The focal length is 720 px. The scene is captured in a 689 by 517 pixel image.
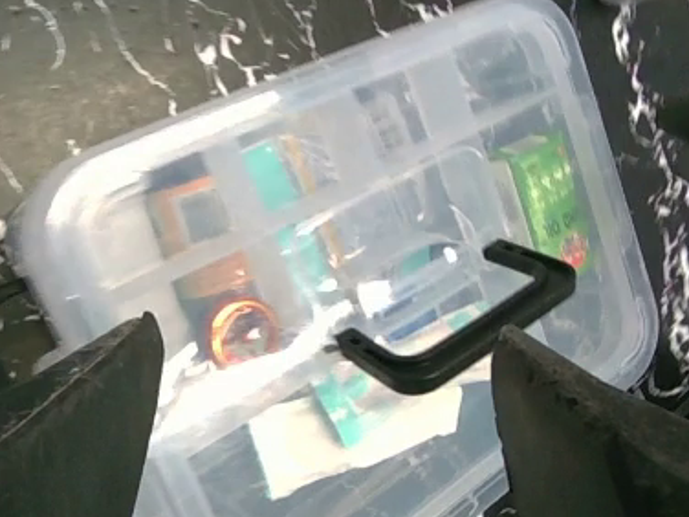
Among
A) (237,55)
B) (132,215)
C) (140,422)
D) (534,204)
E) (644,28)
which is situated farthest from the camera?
(644,28)

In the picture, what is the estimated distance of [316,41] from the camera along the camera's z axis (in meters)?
0.372

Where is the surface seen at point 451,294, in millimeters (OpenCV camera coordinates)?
(38, 12, 254)

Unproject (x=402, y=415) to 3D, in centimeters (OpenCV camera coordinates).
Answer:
(2.0, 5.6, 25.7)

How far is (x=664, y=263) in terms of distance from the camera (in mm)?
524

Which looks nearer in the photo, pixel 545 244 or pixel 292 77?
pixel 292 77

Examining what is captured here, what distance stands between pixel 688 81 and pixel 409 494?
42.4cm

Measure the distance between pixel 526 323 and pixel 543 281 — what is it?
0.74 inches

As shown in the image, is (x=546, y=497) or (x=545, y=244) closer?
(x=546, y=497)

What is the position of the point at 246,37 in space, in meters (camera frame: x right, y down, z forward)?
(-0.048, -0.108, 0.351)

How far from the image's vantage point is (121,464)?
0.126m

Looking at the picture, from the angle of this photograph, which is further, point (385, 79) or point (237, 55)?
point (237, 55)

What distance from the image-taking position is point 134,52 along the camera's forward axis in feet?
1.059

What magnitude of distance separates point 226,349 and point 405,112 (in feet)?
0.321

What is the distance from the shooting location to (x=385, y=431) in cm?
25.3

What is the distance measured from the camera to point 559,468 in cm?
10.7

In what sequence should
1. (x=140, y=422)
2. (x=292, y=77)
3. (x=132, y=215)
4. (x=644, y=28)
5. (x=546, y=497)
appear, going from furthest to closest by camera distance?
1. (x=644, y=28)
2. (x=292, y=77)
3. (x=132, y=215)
4. (x=140, y=422)
5. (x=546, y=497)

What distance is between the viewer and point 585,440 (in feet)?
0.315

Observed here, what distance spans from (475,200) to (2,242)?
193 millimetres

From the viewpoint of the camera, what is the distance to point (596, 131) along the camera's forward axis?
0.964 feet

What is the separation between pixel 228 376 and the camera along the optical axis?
0.215 metres

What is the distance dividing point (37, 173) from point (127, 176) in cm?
13.0

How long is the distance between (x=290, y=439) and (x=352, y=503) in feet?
0.104
